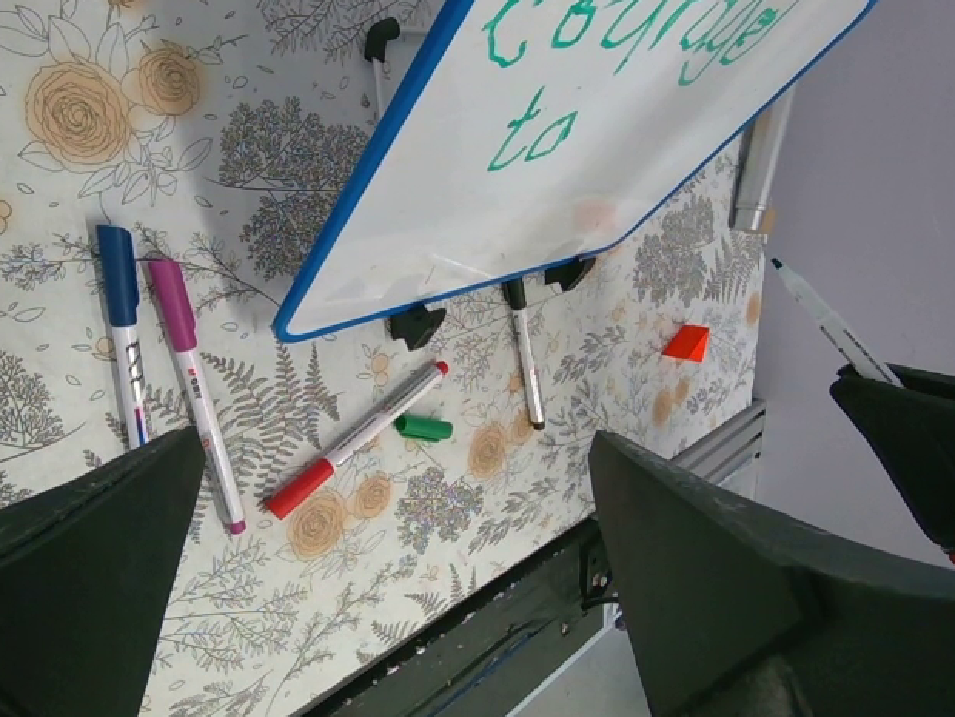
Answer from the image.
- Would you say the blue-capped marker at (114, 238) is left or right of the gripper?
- Left
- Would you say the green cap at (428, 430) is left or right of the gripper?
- Right
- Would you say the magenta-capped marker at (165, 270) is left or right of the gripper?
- Left
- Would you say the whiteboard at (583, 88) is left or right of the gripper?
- Right
